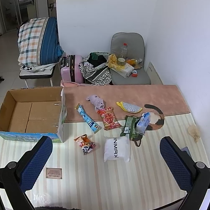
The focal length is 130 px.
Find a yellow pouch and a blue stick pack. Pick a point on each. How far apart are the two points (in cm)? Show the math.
Yellow pouch: pixel (129, 106), depth ≈ 65.3 cm
Blue stick pack: pixel (87, 118), depth ≈ 59.8 cm
Gap across the image ≈ 21.2 cm
Depth gap = 65.3 - 59.8 = 5.5 cm
Distance = √(gap across the image² + depth gap²) = √(21.2² + 5.5²) = 21.9 cm
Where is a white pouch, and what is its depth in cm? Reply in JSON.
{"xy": [117, 149], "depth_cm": 48.4}
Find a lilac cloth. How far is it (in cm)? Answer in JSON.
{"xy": [96, 101], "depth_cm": 64.8}
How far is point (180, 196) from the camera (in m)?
0.389
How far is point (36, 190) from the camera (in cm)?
38.0
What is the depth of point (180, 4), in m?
0.602
